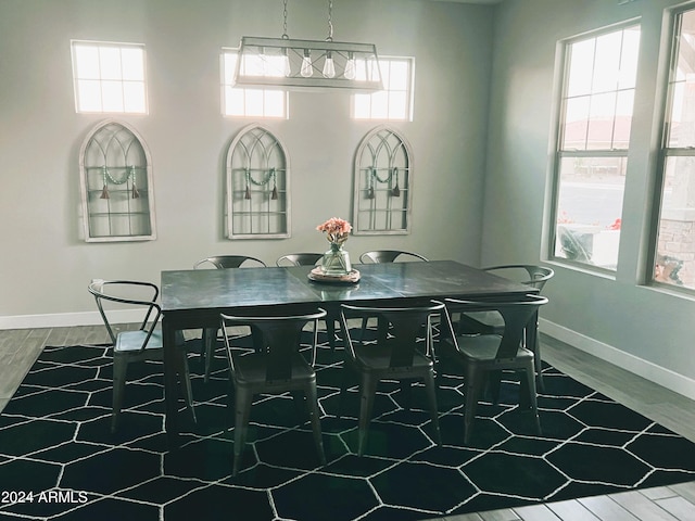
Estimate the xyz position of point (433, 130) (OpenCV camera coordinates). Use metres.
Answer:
(0.87, -1.30, 5.97)

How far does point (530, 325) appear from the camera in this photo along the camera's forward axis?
12.1 ft

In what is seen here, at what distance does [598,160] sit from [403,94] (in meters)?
2.08

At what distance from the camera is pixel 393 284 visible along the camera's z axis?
3.69 meters

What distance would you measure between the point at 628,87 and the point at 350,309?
285 centimetres

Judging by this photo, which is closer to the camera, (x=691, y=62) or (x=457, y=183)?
(x=691, y=62)

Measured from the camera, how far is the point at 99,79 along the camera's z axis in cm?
523

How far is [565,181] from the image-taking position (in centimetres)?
511

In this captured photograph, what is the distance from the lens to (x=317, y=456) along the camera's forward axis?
118 inches

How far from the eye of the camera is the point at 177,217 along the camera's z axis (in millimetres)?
5465

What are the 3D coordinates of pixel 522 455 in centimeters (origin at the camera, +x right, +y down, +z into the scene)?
(91, 101, 307)

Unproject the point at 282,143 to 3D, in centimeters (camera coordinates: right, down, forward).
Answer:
(-60, -109, 555)

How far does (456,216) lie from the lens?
6.19 metres

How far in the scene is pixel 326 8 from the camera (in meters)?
5.52

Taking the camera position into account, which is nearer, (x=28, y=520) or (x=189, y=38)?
(x=28, y=520)

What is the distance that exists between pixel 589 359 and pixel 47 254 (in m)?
4.63

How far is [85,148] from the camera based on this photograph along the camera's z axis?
16.8 ft

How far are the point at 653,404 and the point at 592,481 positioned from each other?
1203mm

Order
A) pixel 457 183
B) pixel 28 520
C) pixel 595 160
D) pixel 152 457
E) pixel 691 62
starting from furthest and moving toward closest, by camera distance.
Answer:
1. pixel 457 183
2. pixel 595 160
3. pixel 691 62
4. pixel 152 457
5. pixel 28 520

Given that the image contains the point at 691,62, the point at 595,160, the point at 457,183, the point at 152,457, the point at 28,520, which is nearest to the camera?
the point at 28,520

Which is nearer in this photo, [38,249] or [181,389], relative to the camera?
[181,389]

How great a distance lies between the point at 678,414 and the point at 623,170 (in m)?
1.79

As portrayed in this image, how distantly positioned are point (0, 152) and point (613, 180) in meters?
4.98
